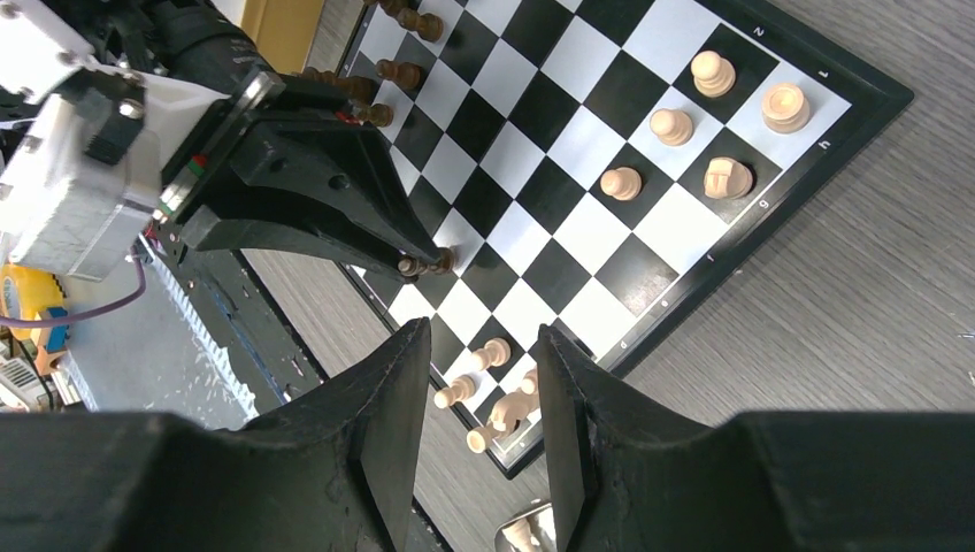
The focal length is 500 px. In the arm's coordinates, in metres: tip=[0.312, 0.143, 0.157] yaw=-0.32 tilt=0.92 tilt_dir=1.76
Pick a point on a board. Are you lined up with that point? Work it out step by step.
Board: pixel (553, 74)
Going straight down, the gripper lands at: (618, 285)
Offset right in the image ≈ -0.038 m
Offset up in the image ≈ 0.111 m
Image right, in the arm's axes = (cos(yaw), sin(yaw)) = (cos(-0.32), sin(-0.32)) = (0.949, -0.315)
Image up, in the arm's axes = (-sin(yaw), cos(yaw)) = (0.315, 0.949)
Move = offset right · image right + offset up · image up = -0.038 · (0.949, -0.315) + 0.111 · (0.315, 0.949) = (-0.001, 0.117) m
New position = tip + move = (0.312, 0.143) + (-0.001, 0.117) = (0.311, 0.260) m
Distance to move = √((-0.001)² + 0.117²) = 0.117 m
Lined up (within 0.02 m)? 0.117 ≥ 0.02, so no
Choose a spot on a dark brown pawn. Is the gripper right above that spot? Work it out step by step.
Dark brown pawn: pixel (404, 74)
Going straight down, the gripper lands at: (618, 285)
Offset right in the image ≈ -0.133 m
Offset up in the image ≈ 0.121 m
Image right, in the arm's axes = (cos(yaw), sin(yaw)) = (cos(-0.32), sin(-0.32)) = (0.949, -0.315)
Image up, in the arm's axes = (-sin(yaw), cos(yaw)) = (0.315, 0.949)
Move = offset right · image right + offset up · image up = -0.133 · (0.949, -0.315) + 0.121 · (0.315, 0.949) = (-0.088, 0.157) m
New position = tip + move = (0.312, 0.143) + (-0.088, 0.157) = (0.224, 0.300) m
Distance to move = √((-0.088)² + 0.157²) = 0.180 m
Lined up (within 0.02 m)? 0.180 ≥ 0.02, so no
